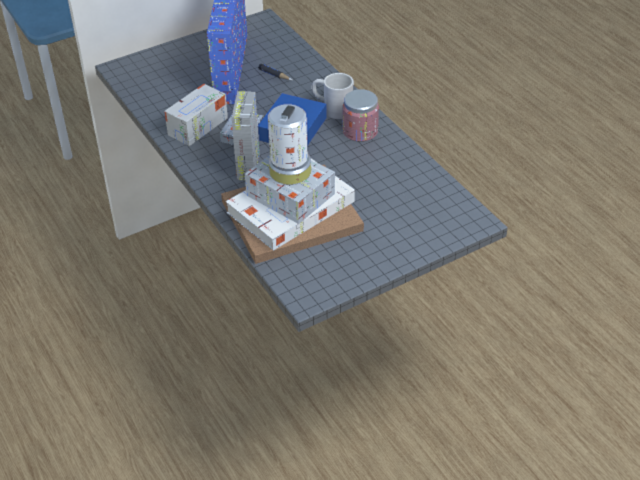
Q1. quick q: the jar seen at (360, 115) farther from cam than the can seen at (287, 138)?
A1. Yes

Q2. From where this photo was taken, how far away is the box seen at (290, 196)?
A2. 2.09 m

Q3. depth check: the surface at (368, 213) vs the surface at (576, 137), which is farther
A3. The surface at (576, 137)

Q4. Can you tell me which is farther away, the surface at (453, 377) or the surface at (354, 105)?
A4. The surface at (453, 377)

